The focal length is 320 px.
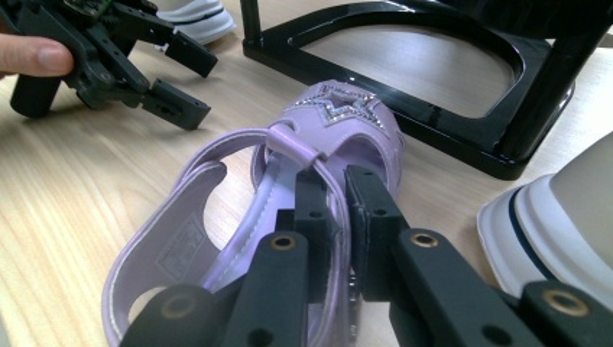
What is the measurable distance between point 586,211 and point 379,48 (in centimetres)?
25.3

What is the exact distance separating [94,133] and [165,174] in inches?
3.17

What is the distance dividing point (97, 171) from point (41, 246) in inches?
2.22

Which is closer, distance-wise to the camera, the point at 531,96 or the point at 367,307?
the point at 367,307

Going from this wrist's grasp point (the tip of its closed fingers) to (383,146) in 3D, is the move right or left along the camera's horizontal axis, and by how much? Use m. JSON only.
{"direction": "right", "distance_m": 0.024}

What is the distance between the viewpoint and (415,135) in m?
0.220

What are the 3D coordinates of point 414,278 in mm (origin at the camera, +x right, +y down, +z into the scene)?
(21, 21, 61)

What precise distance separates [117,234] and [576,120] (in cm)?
31.8

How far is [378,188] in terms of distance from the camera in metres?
0.090

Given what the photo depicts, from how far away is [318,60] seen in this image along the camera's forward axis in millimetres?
278

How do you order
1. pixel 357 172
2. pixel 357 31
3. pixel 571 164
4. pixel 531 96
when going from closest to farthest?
pixel 357 172, pixel 571 164, pixel 531 96, pixel 357 31

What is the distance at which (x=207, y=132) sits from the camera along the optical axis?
232mm

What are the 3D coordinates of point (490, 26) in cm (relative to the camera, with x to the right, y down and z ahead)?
(8.3, -6.6, 14.1)

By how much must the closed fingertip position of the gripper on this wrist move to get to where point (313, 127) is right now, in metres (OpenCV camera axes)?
(-0.006, -0.024, 0.013)

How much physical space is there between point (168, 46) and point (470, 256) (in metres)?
0.271

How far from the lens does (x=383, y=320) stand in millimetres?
134

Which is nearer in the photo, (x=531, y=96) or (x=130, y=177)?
(x=531, y=96)

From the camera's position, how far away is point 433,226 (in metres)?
0.170

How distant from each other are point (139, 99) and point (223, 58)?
13.3 centimetres

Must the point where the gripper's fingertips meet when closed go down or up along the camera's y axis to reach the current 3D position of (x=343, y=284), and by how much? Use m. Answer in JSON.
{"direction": "down", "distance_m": 0.022}

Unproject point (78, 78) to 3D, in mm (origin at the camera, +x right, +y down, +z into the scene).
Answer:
(-133, -55, 183)

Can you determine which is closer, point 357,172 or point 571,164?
point 357,172

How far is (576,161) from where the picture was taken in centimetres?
12.4

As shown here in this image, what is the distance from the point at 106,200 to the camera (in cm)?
18.8

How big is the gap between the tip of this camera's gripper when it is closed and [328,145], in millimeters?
17

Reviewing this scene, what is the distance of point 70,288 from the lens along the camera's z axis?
14.9 cm

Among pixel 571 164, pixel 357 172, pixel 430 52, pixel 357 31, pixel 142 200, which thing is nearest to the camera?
pixel 357 172
